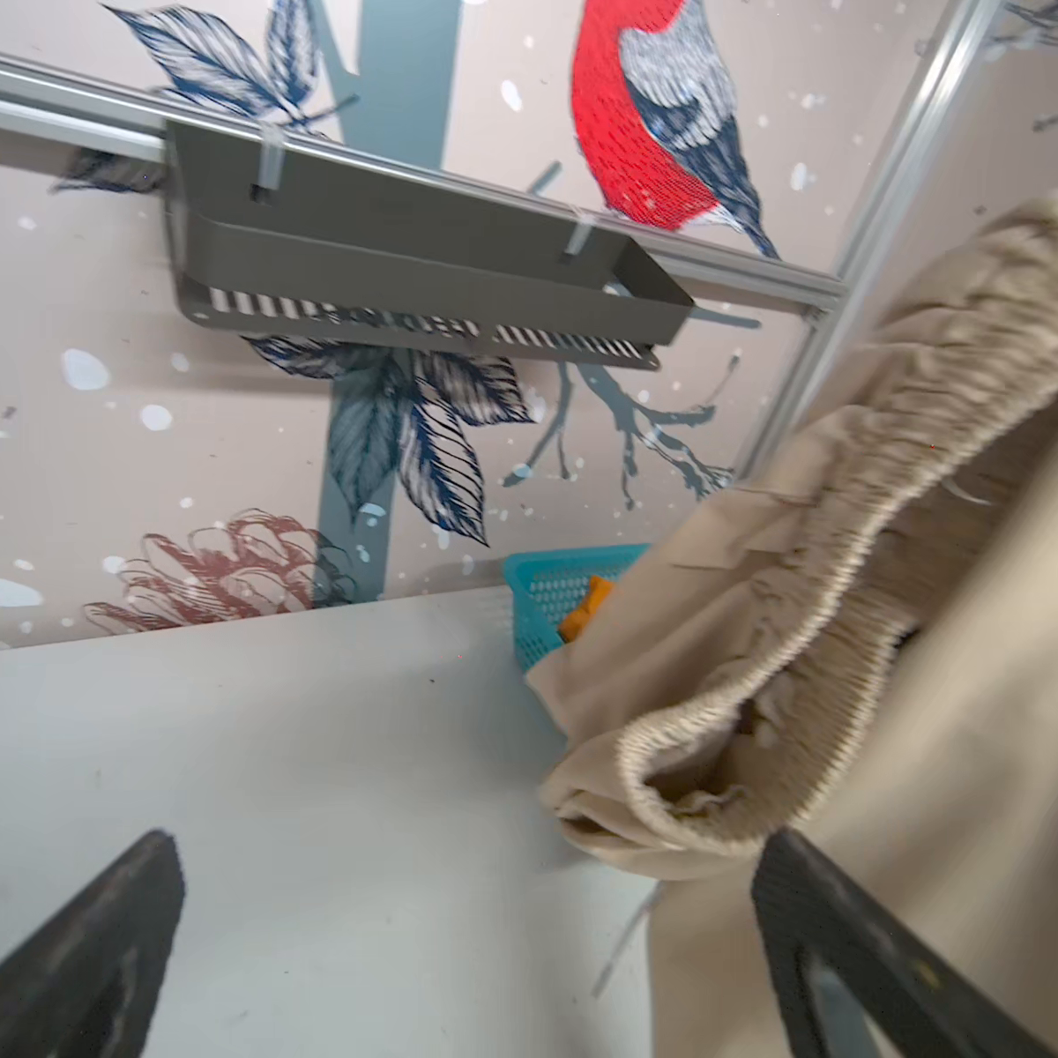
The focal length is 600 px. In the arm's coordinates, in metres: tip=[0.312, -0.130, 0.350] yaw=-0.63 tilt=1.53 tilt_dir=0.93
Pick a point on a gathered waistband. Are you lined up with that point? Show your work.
Gathered waistband: pixel (860, 512)
Where the gripper would land if lowered vertically: below the picture
Gap right in the picture: about 0.131 m
Gap up in the picture: about 0.114 m
Picture right, in the arm's axes = (cos(yaw), sin(yaw)) = (cos(-0.63), sin(-0.63)) = (0.808, -0.589)
Picture up, in the arm's axes = (-sin(yaw), cos(yaw)) = (0.589, 0.808)
Move = gap right * picture right + gap up * picture up = 0.131 * (0.808, -0.589) + 0.114 * (0.589, 0.808) = (0.173, 0.015) m
Target = tip + move = (0.312, -0.130) + (0.173, 0.015) = (0.485, -0.115) m
Length of the move = sqrt(0.173^2 + 0.015^2) = 0.174 m
Lined up (within 0.02 m)? 0.174 >= 0.02, so no
